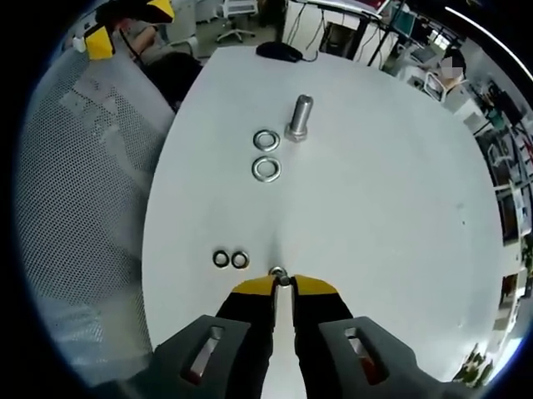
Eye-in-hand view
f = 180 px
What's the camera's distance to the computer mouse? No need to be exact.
12 inches

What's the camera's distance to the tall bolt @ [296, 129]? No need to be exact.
8 inches

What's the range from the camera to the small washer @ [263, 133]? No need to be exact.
9 inches

